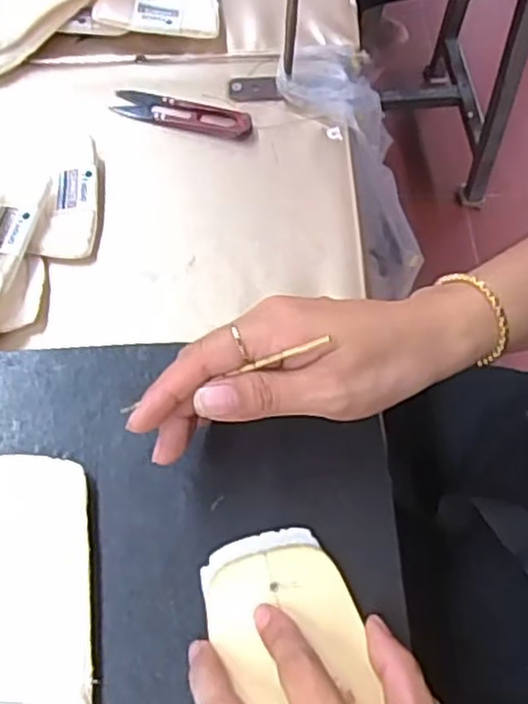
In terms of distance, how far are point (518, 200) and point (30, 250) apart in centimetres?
114.1

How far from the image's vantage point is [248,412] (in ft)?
1.016

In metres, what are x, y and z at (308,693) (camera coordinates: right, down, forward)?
(0.017, 0.129, 0.287)

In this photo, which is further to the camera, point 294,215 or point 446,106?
point 446,106

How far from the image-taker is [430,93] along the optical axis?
4.205ft

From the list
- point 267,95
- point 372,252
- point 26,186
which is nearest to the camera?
point 26,186

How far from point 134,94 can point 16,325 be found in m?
0.193

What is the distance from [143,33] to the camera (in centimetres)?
50.3

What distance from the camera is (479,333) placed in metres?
0.332

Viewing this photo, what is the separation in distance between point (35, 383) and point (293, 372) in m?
0.159

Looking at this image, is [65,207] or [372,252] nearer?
[65,207]

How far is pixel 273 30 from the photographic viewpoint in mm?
558

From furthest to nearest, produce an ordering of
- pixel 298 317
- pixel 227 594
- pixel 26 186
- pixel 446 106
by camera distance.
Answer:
pixel 446 106
pixel 26 186
pixel 227 594
pixel 298 317

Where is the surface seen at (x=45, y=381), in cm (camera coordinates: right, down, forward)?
(-11.9, 1.6, 39.0)

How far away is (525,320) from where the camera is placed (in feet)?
1.120

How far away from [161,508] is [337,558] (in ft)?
0.294

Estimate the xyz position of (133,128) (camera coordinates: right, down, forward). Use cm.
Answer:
(-9.2, -15.6, 48.9)

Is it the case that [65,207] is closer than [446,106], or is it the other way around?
[65,207]

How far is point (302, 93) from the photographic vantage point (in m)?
0.487

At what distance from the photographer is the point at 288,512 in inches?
14.51

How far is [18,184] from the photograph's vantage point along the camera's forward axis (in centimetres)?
44.1

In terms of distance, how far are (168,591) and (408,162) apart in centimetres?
113.3

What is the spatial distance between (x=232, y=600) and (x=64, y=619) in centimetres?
7.7
